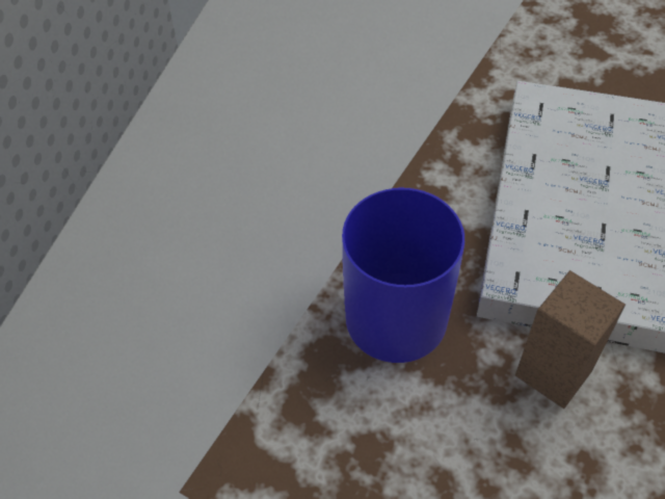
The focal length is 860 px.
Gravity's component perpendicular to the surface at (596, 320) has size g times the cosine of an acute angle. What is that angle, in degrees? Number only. 0
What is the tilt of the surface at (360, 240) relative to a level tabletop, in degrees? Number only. 89
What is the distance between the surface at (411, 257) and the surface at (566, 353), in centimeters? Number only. 13
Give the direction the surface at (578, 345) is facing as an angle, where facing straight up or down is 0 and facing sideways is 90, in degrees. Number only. 90
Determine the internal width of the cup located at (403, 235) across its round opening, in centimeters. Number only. 7
